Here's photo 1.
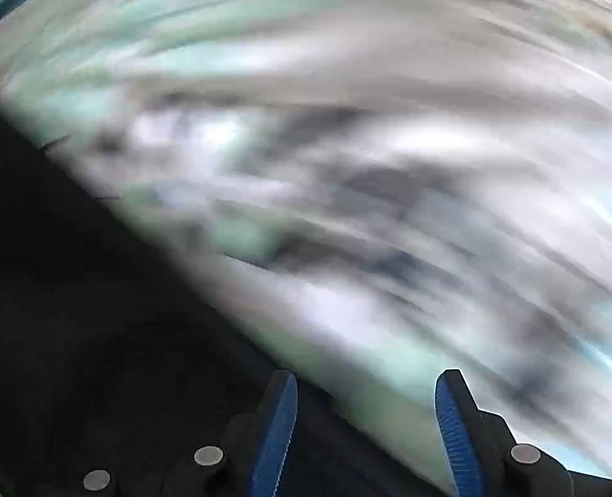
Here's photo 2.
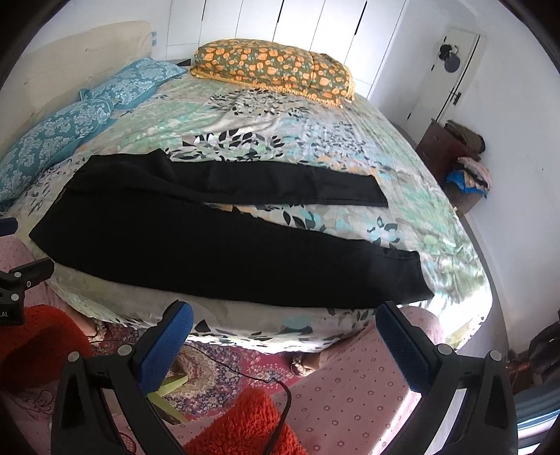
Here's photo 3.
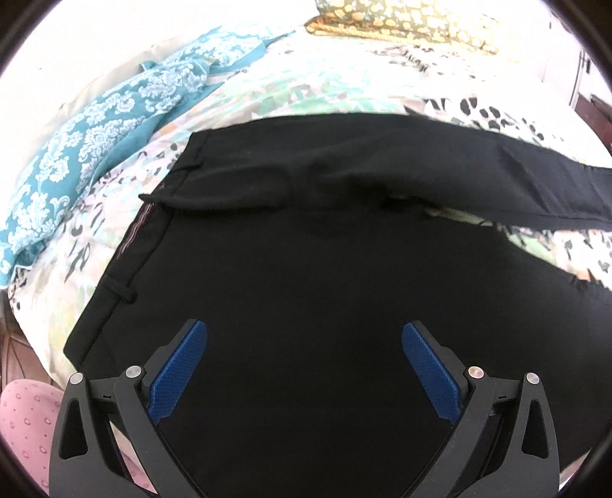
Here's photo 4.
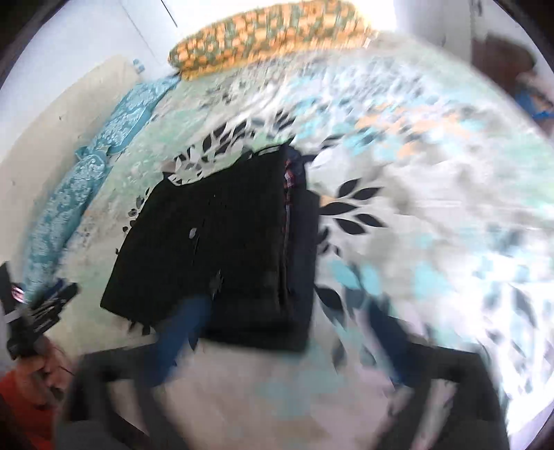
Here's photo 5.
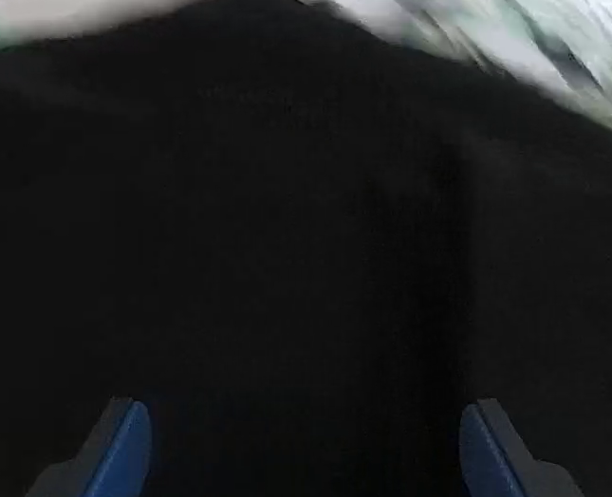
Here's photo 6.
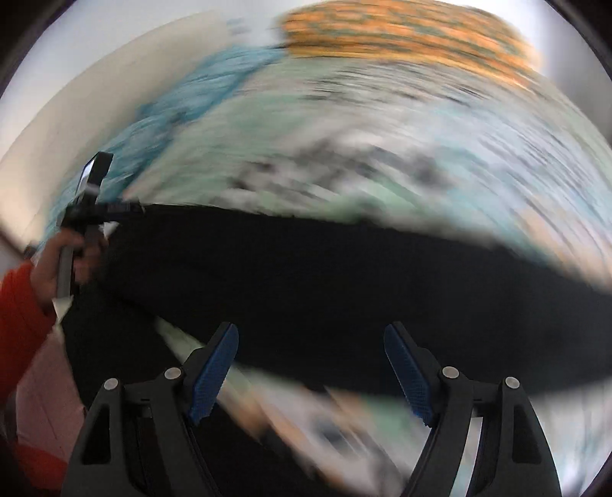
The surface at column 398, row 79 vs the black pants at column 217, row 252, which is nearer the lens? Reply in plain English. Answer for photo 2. Looking at the surface at column 398, row 79 and the black pants at column 217, row 252, what sits nearer the lens is the black pants at column 217, row 252.
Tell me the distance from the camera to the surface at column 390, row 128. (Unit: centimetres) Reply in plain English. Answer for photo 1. The range from the camera to the surface at column 390, row 128 is 20.2 cm.
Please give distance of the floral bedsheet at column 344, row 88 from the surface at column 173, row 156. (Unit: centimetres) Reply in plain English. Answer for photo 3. The real-world distance between the floral bedsheet at column 344, row 88 and the surface at column 173, row 156 is approximately 31.9 cm.
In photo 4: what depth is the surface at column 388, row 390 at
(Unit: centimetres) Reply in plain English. The estimated depth of the surface at column 388, row 390 from the camera is 12.7 cm.
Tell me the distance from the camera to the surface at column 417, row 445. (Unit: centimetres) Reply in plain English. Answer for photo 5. From where the picture was taken, the surface at column 417, row 445 is about 15.8 cm away.
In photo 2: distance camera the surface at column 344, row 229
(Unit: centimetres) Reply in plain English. The distance from the camera to the surface at column 344, row 229 is 46.5 cm.
